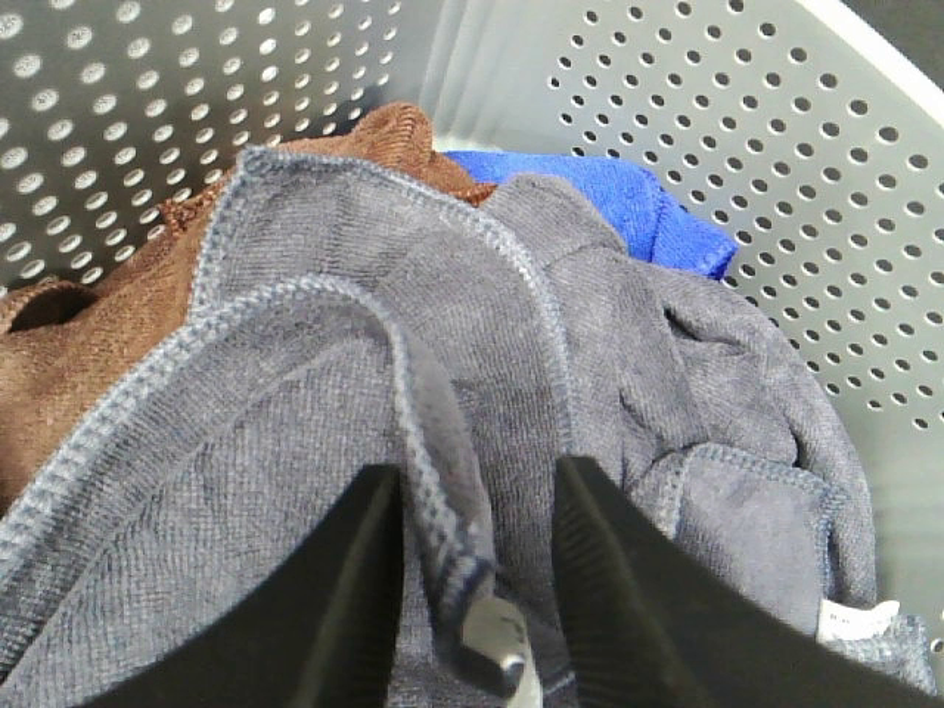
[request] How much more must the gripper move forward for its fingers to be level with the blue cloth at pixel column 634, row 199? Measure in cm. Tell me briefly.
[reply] 14.0 cm or so.
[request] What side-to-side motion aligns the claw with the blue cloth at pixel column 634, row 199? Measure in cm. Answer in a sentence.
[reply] My estimate is 5.8 cm to the right.
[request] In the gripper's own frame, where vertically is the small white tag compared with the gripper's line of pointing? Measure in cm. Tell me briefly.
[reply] About 7.9 cm down.
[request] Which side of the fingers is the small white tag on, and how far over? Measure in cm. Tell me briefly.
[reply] For the small white tag: 11.0 cm to the right.
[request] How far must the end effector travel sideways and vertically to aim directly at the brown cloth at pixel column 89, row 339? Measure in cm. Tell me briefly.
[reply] Roughly 8.8 cm to the left and 0.8 cm up.
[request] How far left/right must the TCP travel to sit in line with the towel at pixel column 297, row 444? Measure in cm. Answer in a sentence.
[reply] It's 3.4 cm to the left.
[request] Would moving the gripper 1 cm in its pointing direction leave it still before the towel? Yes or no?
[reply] yes
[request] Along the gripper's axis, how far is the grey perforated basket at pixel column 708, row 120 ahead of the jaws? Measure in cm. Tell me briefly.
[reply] 12.6 cm.
